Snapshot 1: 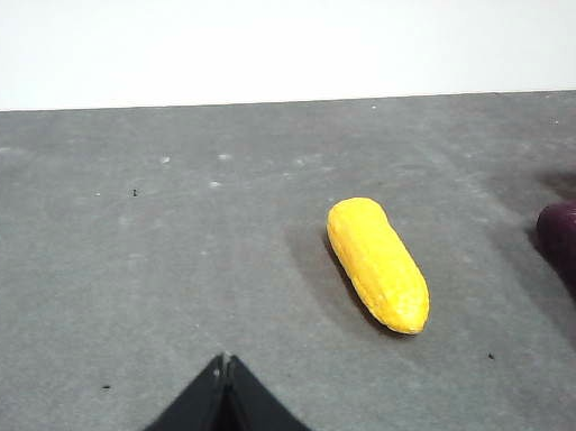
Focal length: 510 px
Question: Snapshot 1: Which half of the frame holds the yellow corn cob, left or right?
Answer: Right.

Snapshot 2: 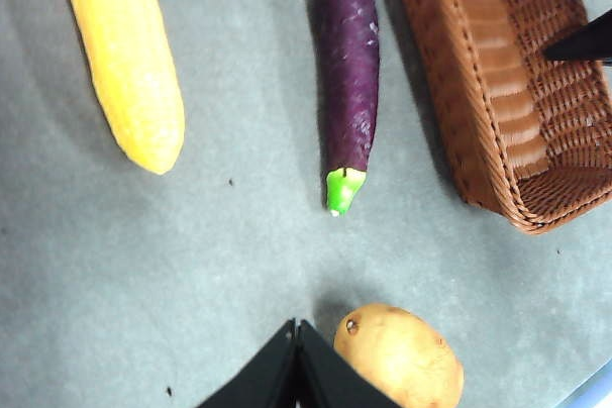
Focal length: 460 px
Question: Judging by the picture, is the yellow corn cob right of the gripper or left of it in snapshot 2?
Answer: Left.

